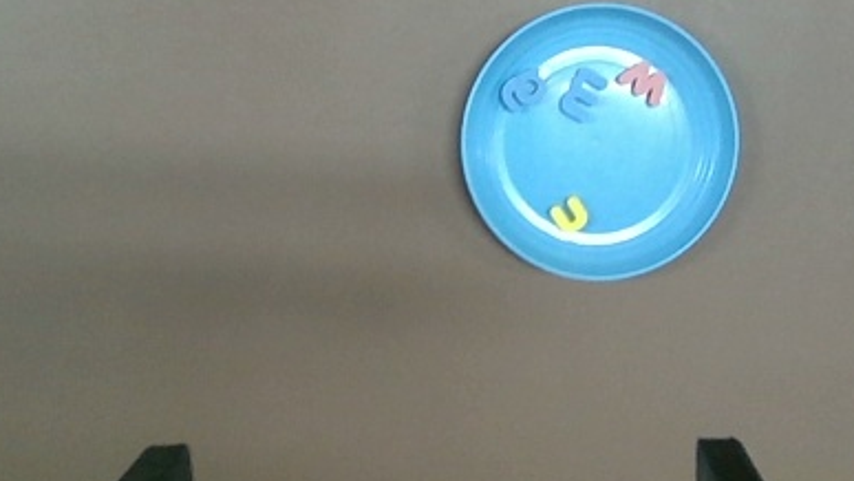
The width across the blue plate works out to 20 cm.
